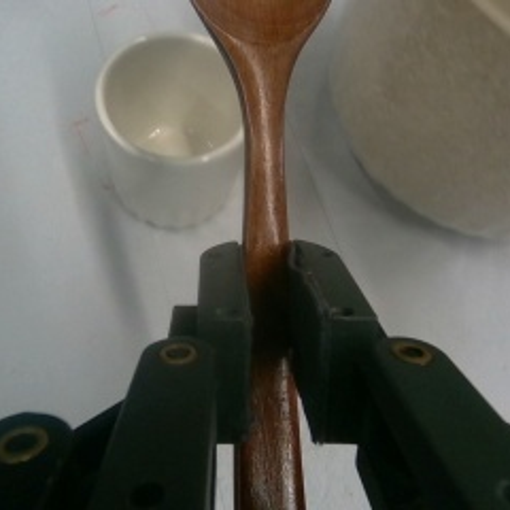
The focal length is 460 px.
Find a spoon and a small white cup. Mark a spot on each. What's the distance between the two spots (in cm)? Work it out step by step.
Spoon: pixel (260, 28), depth: about 9.5 cm
Small white cup: pixel (166, 94), depth: about 21.5 cm
Offset across the image: about 4.4 cm
Depth offset = 21.5 - 9.5 = 12.0 cm
Distance = sqrt(offset across the image^2 + depth offset^2) = sqrt(4.4^2 + 12.0^2) = 12.8 cm
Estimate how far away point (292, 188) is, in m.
0.249
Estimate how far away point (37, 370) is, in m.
0.205
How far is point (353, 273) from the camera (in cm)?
23.7
